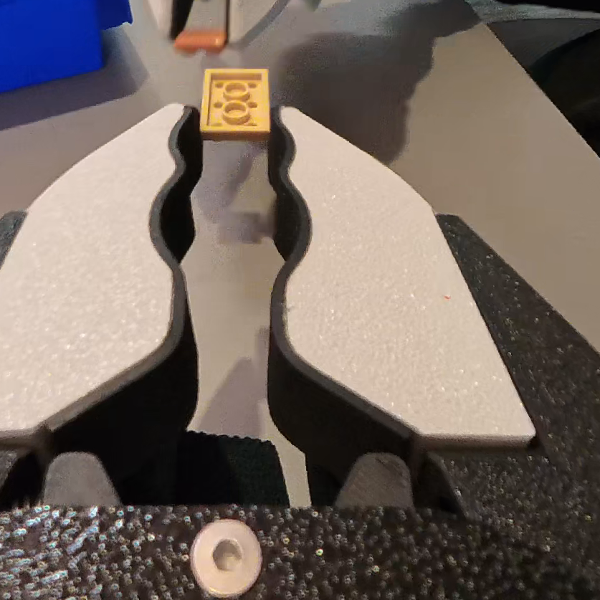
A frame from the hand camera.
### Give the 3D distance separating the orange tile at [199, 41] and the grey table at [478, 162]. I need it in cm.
14.4

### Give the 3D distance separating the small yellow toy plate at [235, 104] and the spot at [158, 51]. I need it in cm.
21.4

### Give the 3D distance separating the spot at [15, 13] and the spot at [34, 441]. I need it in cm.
24.9

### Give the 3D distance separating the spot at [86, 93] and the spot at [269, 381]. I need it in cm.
25.4

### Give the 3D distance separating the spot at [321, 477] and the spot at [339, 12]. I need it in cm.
27.0

